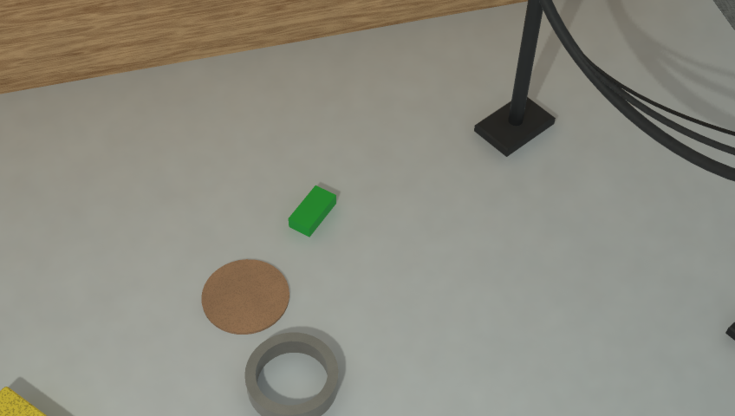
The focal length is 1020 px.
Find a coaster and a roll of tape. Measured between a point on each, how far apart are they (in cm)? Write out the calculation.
Coaster: pixel (245, 296), depth ≈ 115.6 cm
Roll of tape: pixel (286, 347), depth ≈ 110.6 cm
Difference in the image plane ≈ 7.1 cm
Depth difference = 115.6 − 110.6 = 5.0 cm
Straight-line distance = √(difference in the image plane² + depth difference²) = √(7.1² + 5.0²) = 8.7 cm
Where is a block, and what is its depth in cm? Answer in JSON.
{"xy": [312, 211], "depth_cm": 121.6}
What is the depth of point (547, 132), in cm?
132.0
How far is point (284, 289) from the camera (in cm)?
116.3
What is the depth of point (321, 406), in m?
1.055
